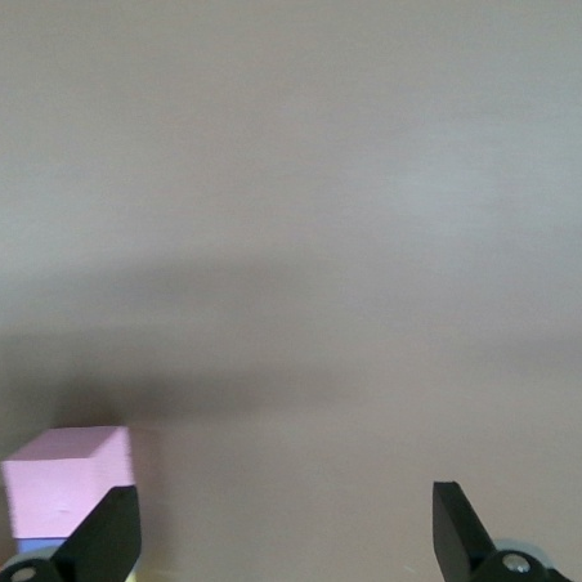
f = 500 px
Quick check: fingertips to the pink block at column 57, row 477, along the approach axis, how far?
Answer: 172mm.
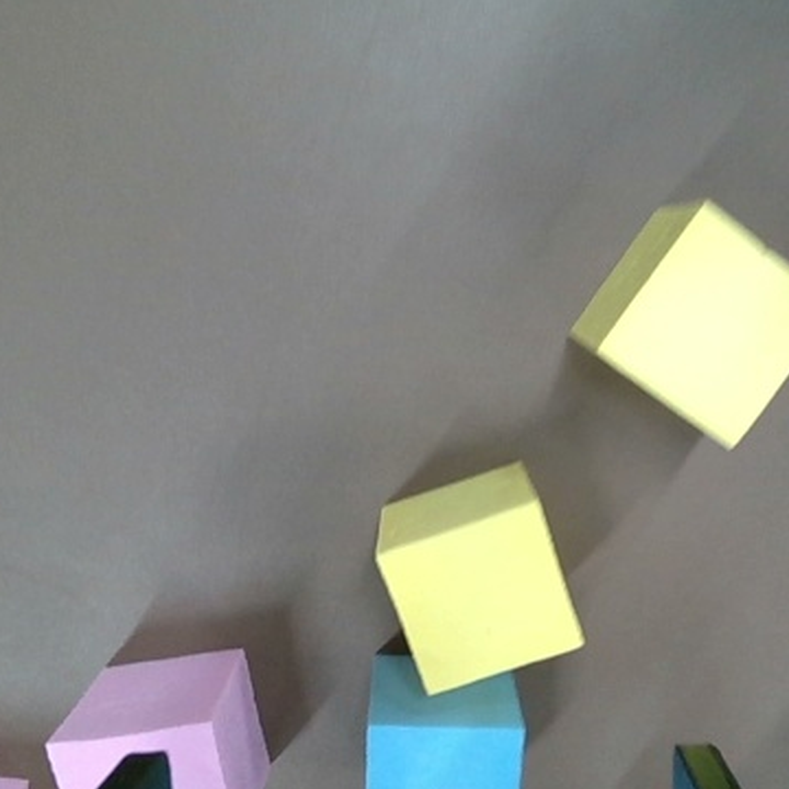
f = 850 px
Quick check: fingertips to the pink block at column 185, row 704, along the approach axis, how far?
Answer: 160mm.
